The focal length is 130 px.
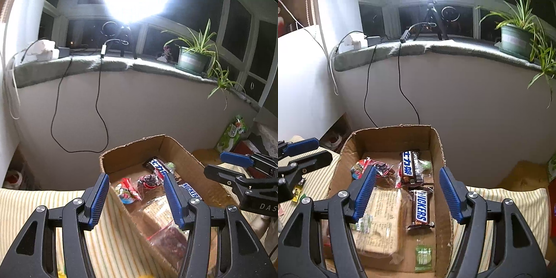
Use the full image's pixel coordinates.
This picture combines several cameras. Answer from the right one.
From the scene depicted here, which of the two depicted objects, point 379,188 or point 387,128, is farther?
point 387,128

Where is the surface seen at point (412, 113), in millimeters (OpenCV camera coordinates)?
(-18, -100, 509)

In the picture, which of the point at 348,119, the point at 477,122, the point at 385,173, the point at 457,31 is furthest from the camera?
the point at 457,31

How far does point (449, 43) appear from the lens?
31.2cm

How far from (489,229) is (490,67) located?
0.397m

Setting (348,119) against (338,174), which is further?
(348,119)

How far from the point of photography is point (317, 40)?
321mm

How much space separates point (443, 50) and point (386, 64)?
0.642 feet

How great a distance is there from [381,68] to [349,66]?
0.160 metres

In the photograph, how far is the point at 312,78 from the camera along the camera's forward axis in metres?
0.385

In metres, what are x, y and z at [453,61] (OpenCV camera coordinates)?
(0.112, -0.226, 0.329)

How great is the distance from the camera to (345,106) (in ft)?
1.938

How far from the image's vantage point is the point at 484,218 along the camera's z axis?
55 mm

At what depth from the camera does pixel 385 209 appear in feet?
0.518

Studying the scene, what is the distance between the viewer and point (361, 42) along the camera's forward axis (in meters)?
0.363

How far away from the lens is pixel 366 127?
25.37 inches

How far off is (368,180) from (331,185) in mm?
124
